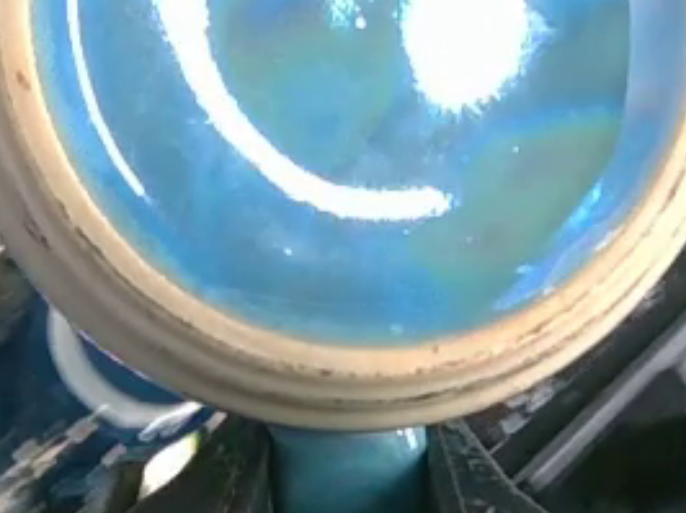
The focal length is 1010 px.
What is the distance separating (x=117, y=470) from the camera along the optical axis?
374 mm

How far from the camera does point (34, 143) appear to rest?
0.305ft

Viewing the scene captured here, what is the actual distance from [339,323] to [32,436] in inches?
12.45

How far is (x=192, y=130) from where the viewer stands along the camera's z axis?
9.8cm

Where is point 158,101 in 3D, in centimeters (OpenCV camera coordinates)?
(-1.8, -1.5, 9.7)

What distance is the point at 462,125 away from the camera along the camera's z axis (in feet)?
0.339

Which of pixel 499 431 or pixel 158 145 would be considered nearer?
pixel 158 145

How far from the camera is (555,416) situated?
1.977ft

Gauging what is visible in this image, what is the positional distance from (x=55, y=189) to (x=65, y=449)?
304 millimetres

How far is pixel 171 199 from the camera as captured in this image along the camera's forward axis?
9.7cm

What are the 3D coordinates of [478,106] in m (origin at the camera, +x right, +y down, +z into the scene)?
(0.014, -0.015, 0.104)

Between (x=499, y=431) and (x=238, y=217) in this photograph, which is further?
(x=499, y=431)

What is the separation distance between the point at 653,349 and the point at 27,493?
1.435ft

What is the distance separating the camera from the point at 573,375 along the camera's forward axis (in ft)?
2.049

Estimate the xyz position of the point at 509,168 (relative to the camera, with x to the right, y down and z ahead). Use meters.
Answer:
(0.017, -0.009, 0.104)

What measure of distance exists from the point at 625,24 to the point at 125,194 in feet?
0.178

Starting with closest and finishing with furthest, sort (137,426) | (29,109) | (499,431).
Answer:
(29,109) < (137,426) < (499,431)

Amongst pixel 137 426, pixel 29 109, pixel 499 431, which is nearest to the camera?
pixel 29 109

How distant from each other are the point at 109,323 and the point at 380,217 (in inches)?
1.12

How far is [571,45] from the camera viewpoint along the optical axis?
0.345 feet

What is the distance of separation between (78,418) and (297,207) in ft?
0.910

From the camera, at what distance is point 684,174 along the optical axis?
104 mm

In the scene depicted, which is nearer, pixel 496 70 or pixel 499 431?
pixel 496 70
